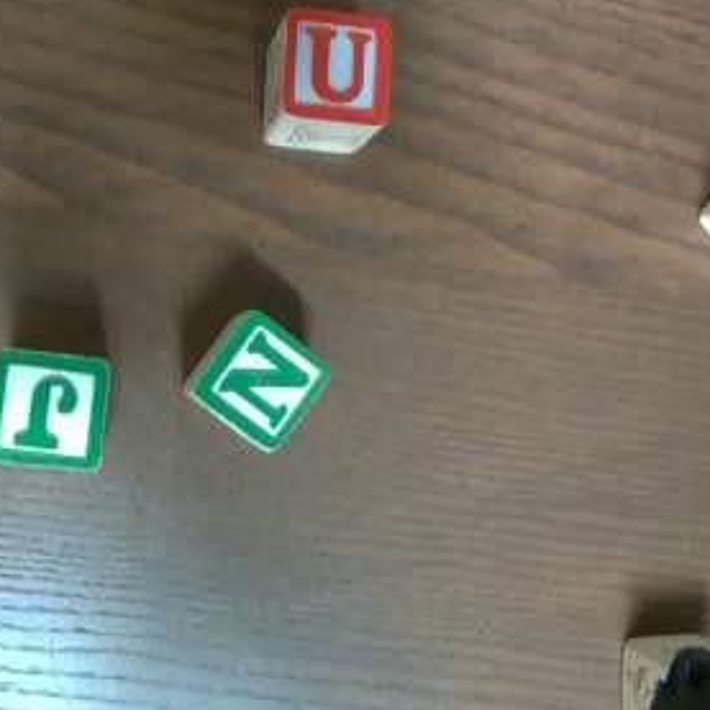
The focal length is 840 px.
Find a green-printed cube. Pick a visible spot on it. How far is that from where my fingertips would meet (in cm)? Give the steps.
Where the fingertips would meet: pixel (246, 698), depth ≈ 9.5 cm
Green-printed cube: pixel (257, 380), depth ≈ 22.9 cm
Ahead = object depth - fingertip depth = 22.9 - 9.5 = 13.4 cm
Right of the fingertips ≈ 0.2 cm
Down from the fingertips ≈ -4.0 cm
Distance = √(ahead² + right² + down²) = √(13.4² + 0.2² + (-4.0)²) = 14.0 cm
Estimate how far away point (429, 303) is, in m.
0.268
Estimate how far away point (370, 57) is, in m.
0.231
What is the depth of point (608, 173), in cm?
27.6
